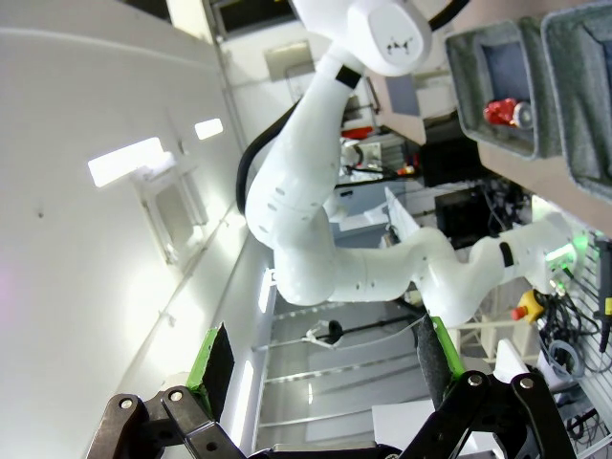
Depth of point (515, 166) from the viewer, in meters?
0.631 meters
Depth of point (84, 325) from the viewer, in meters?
1.562 meters
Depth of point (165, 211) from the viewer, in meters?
2.731 meters
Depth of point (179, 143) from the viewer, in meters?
3.296 meters
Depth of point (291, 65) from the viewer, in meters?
5.241 meters
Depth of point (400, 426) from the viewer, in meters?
1.041 meters
